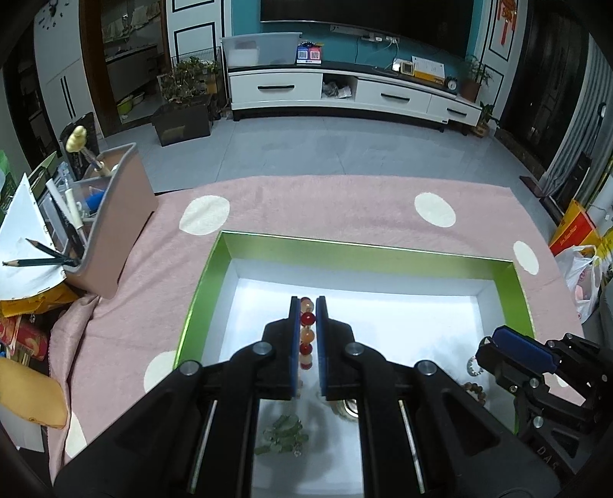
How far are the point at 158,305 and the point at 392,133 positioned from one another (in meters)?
1.70

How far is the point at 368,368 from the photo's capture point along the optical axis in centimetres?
6.8

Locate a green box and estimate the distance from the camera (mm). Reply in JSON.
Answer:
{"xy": [364, 249], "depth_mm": 173}

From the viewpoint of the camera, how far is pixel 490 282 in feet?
0.64

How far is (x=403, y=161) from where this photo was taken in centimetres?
124.5

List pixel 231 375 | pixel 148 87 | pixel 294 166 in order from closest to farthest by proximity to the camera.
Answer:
pixel 231 375, pixel 294 166, pixel 148 87

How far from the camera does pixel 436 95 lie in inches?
52.65

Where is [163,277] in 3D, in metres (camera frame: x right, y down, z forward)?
(-0.159, 0.038, 0.225)

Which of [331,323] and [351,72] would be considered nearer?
[331,323]

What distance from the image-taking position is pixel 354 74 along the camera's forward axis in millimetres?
1242

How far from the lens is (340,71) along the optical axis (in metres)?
1.23

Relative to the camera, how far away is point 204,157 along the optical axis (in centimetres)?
117.4

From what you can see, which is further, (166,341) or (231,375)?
(166,341)

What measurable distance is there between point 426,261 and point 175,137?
160.9 cm

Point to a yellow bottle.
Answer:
(27,398)

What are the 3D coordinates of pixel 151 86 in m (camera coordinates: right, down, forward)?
(-2.200, -2.211, 2.226)

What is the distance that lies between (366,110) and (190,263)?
170.1 centimetres

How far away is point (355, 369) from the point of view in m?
0.07

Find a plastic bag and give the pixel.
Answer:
[582,276]

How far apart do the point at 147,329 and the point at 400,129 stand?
6.058 ft

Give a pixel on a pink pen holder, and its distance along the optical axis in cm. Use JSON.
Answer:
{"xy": [115, 230], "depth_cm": 20.6}
